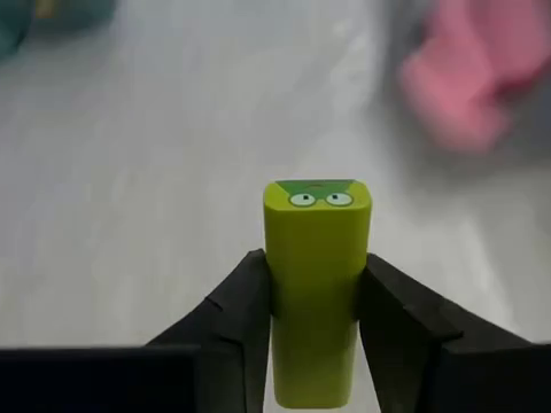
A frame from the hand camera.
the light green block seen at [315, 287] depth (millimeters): 89
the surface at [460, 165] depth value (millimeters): 224
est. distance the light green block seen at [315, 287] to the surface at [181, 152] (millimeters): 217
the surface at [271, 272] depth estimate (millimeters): 91
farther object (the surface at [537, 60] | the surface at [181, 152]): surface at [181, 152]
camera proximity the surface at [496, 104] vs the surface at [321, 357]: surface at [321, 357]
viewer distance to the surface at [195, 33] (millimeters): 305
